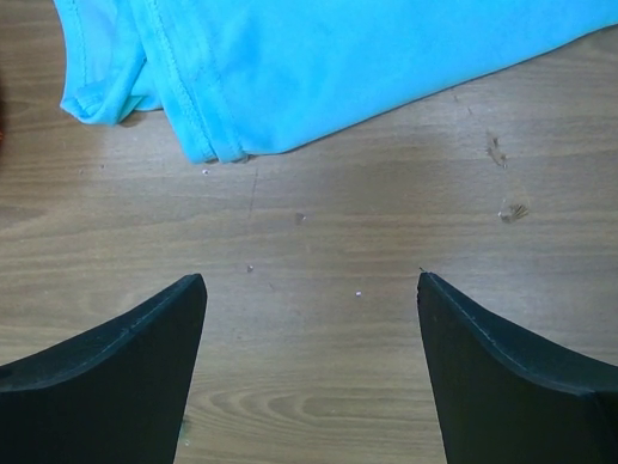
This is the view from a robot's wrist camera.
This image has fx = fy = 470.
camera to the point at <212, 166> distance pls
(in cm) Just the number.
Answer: 29.9
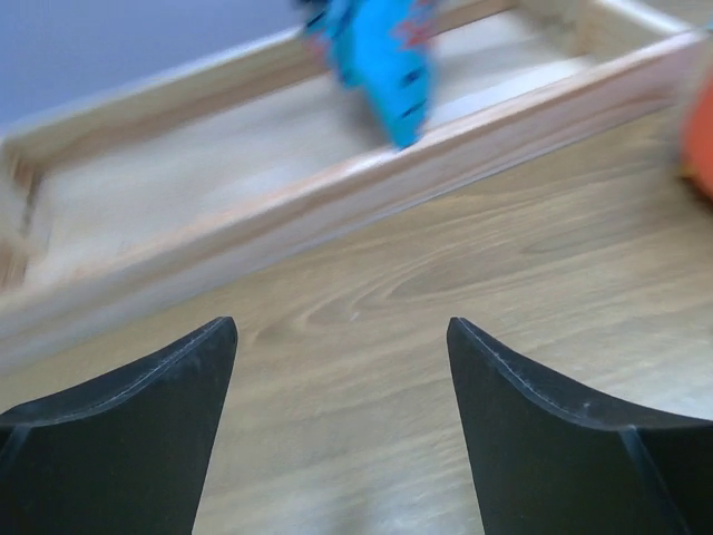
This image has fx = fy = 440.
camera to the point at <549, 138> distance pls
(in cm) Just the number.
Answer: 33.6
